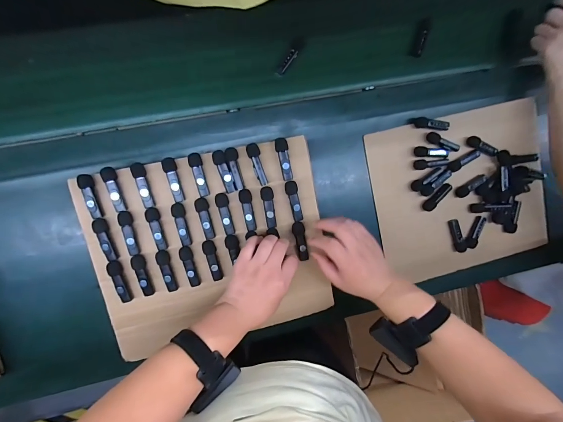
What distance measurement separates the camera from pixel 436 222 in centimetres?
55.2

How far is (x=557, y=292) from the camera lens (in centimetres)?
67.3

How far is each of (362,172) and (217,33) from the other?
0.366 meters

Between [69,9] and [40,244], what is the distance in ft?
1.161

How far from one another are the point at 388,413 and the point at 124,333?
68.4 cm

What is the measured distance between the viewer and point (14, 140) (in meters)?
0.458

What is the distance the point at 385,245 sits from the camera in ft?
1.809

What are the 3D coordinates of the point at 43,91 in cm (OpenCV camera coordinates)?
(-37.2, -18.8, 45.8)

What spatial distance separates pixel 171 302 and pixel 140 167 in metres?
0.211

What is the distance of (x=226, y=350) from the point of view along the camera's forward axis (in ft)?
1.195

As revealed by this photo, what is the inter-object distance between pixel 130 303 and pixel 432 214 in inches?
21.28

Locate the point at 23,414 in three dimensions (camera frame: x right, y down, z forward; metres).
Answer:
(-1.069, 0.845, 1.215)

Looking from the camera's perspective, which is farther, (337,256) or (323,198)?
(323,198)

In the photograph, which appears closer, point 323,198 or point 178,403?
point 178,403

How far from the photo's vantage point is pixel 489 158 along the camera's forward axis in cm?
55.5

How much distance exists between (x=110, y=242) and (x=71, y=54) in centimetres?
29.5

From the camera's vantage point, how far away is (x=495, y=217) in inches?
22.42

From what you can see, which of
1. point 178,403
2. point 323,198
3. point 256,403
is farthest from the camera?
point 323,198

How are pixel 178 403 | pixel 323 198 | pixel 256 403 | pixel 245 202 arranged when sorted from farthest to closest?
pixel 323 198, pixel 245 202, pixel 256 403, pixel 178 403

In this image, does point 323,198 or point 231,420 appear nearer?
point 231,420

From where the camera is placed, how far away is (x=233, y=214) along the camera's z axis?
0.458 m

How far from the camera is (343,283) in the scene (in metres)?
0.425

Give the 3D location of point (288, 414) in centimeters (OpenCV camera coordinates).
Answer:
(0.8, 23.2, 33.4)
